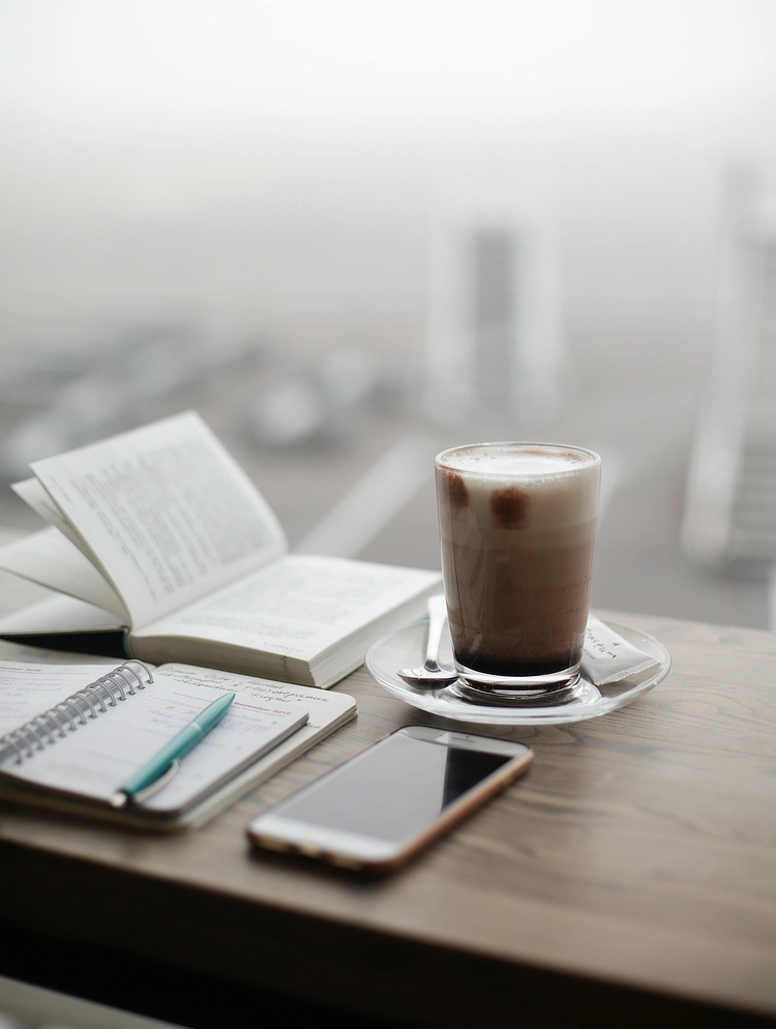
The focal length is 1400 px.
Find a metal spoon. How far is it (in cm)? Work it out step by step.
Position in the image: (431, 651)
Opposite edges: (426, 685), (440, 596)
Apparent size = √((440 - 426)² + (685 - 596)²) = 90 px
Real size ≈ 4.6 cm
Depth = focal length × real size / apparent size = 1400 × 4.6 / 90 = 71.6 cm
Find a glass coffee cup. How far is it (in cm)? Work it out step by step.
Position in the image: (516, 566)
Opposite edges: (516, 444), (518, 703)
Apparent size = √((518 - 516)² + (703 - 444)²) = 259 px
Real size ≈ 12.8 cm
Depth = focal length × real size / apparent size = 1400 × 12.8 / 259 = 69.2 cm
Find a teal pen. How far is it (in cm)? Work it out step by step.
Position in the image: (173, 751)
Opposite edges: (114, 805), (234, 695)
Apparent size = √((234 - 114)² + (805 - 695)²) = 163 px
Real size ≈ 7.3 cm
Depth = focal length × real size / apparent size = 1400 × 7.3 / 163 = 62.7 cm
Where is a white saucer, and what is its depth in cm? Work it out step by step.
Position in the image: (503, 715)
Opposite edges: (368, 672), (656, 684)
Apparent size = √((656 - 368)² + (684 - 672)²) = 288 px
Real size ≈ 14.3 cm
Depth = focal length × real size / apparent size = 1400 × 14.3 / 288 = 69.5 cm
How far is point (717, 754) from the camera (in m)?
0.652
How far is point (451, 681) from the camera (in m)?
0.709
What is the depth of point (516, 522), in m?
0.678
